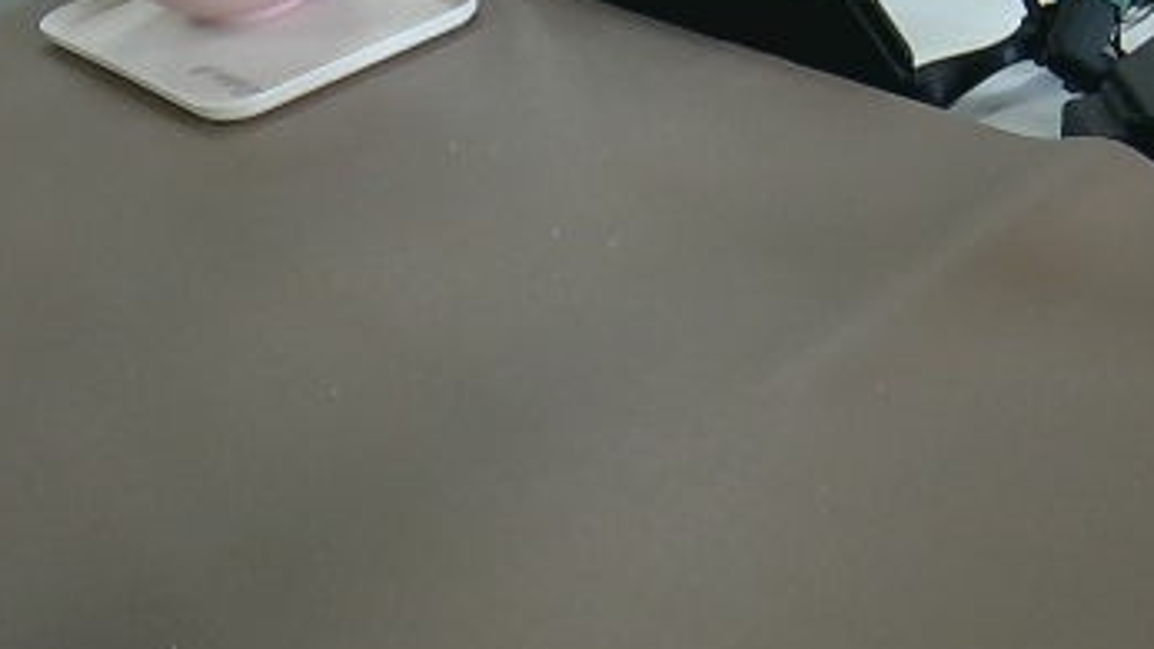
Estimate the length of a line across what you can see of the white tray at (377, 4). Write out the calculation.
True size ~ 26.4 cm
Opposite edges: (100, 64), (472, 6)
Size in pixels = sqrt((472 - 100)**2 + (64 - 6)**2) = 376 px
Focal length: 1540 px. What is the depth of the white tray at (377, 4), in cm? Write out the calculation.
Distance from the camera = focal length * true size / size in pixels = 1540 * 26.4 / 376 = 108.1 cm
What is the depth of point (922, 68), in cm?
105.8
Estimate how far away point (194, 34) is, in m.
1.099
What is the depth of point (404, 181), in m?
0.867
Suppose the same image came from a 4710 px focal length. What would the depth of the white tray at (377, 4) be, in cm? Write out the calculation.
Distance from the camera = focal length * true size / size in pixels = 4710 * 26.4 / 376 = 330.7 cm
